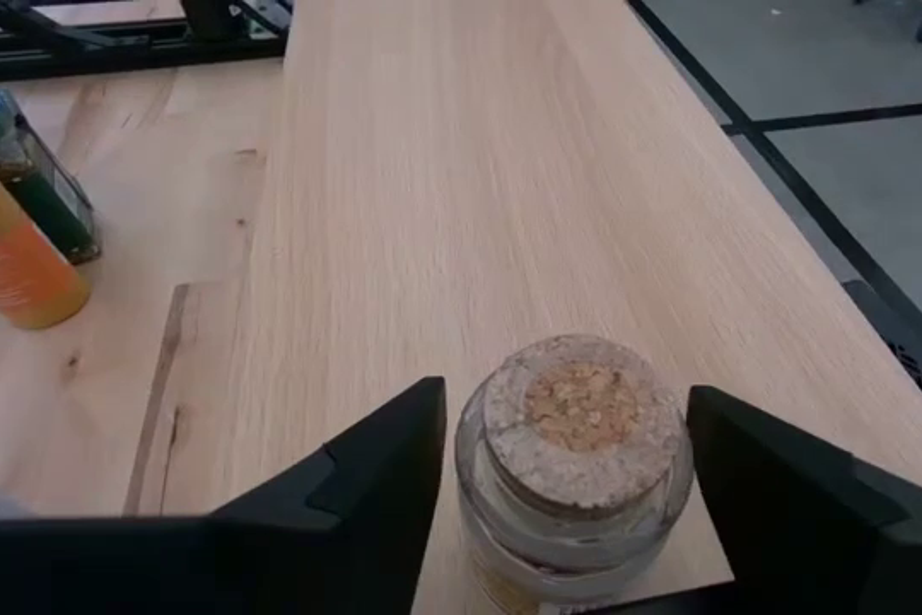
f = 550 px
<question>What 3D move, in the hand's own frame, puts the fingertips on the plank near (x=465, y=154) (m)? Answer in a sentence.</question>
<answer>Getting the fingertips onto the plank near (x=465, y=154) requires moving 0.033 m to the left, 0.036 m up and 0.144 m forward.</answer>
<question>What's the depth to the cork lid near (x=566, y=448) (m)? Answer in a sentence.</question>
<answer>The cork lid near (x=566, y=448) sits 0.089 m from the camera.</answer>
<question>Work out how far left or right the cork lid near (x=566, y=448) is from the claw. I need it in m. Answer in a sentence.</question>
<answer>The horizontal offset in the image from the tool tip to the cork lid near (x=566, y=448) is 0.003 m to the left.</answer>
